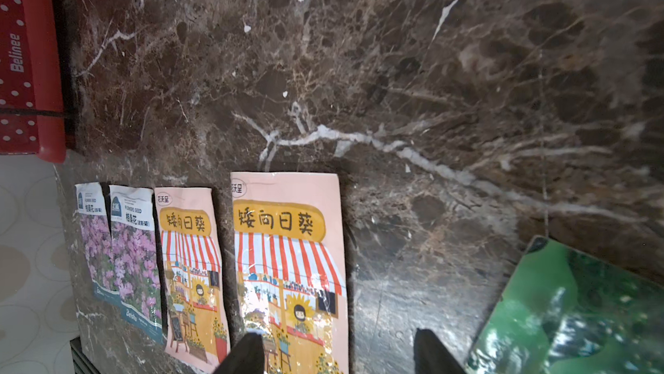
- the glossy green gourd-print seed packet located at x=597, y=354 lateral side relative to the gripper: right
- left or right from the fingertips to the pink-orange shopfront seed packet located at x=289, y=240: left
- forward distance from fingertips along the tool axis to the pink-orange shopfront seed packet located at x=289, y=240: 4 in
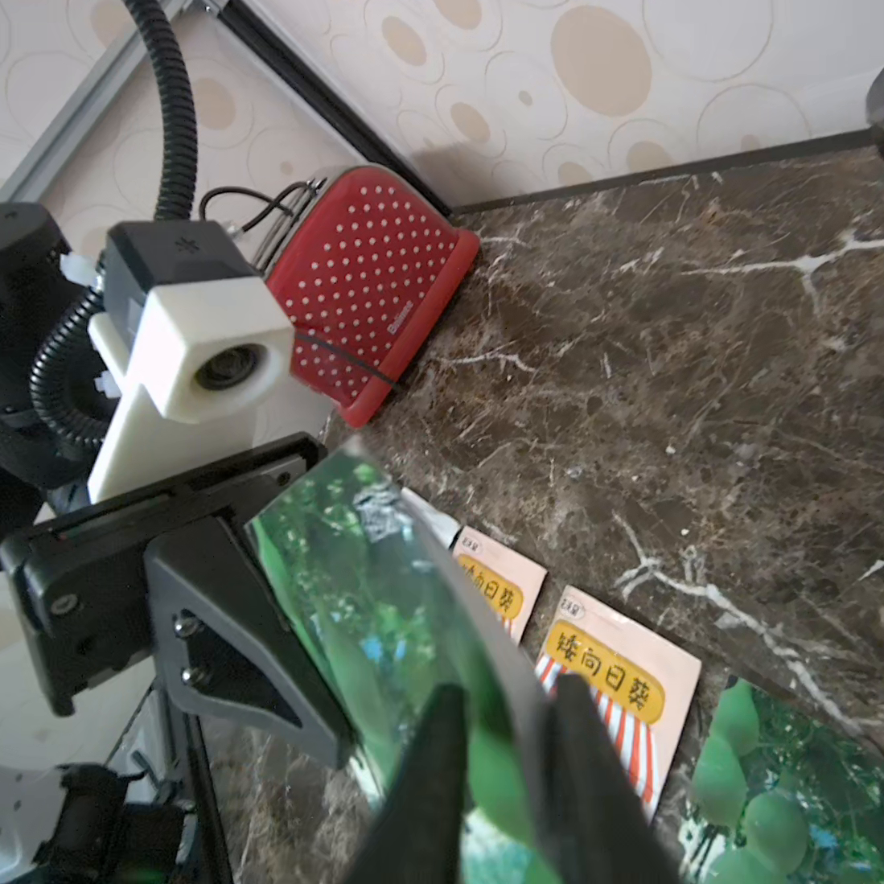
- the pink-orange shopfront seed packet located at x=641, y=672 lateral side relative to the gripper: right
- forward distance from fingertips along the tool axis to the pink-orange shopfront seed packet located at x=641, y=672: 6 in
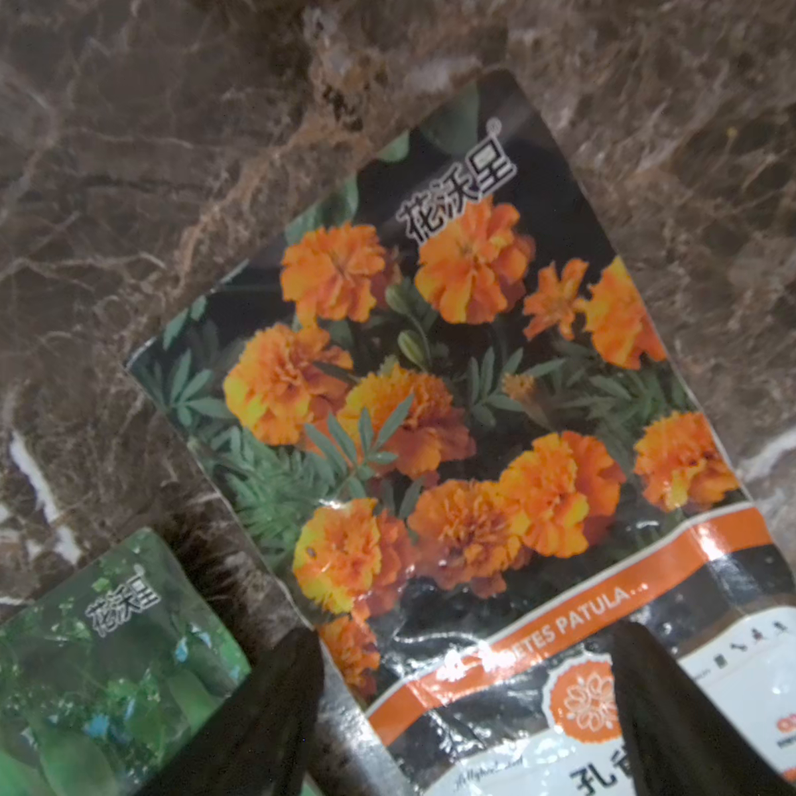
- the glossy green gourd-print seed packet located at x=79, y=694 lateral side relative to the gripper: left
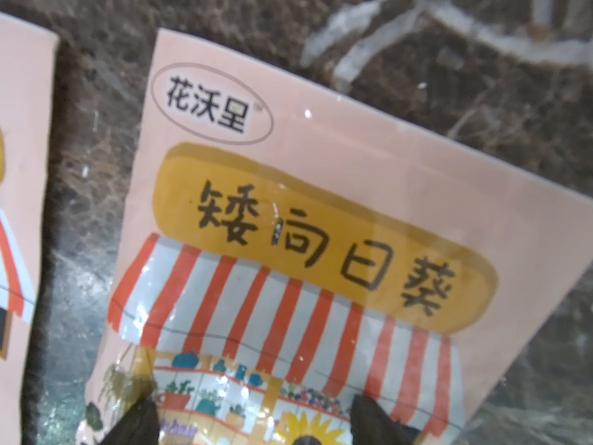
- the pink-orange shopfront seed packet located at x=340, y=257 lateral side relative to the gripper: right
